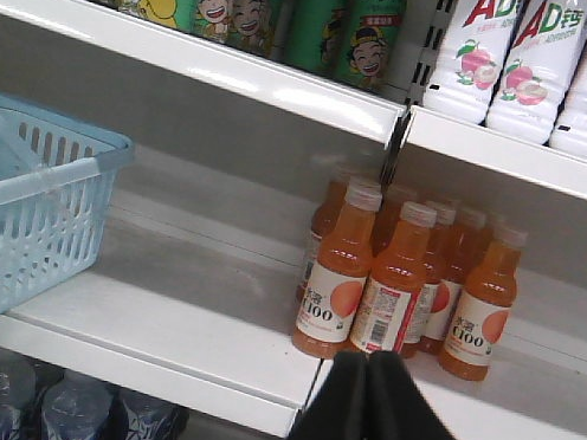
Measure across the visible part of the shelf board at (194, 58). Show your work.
Actual size ~ 3.1 cm
Endpoints: (189, 76), (201, 39)
Size in pixels = sqrt((201 - 189)**2 + (76 - 39)**2) = 39 px
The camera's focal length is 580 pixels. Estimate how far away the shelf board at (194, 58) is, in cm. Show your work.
Distance = focal length * actual size / size in pixels = 580 * 3.1 / 39 = 46.1 cm
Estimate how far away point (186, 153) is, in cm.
85.5
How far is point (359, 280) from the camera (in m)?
0.640
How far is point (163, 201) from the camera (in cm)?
87.1
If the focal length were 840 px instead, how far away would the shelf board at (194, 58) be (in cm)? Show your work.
Distance = focal length * actual size / size in pixels = 840 * 3.1 / 39 = 66.8 cm
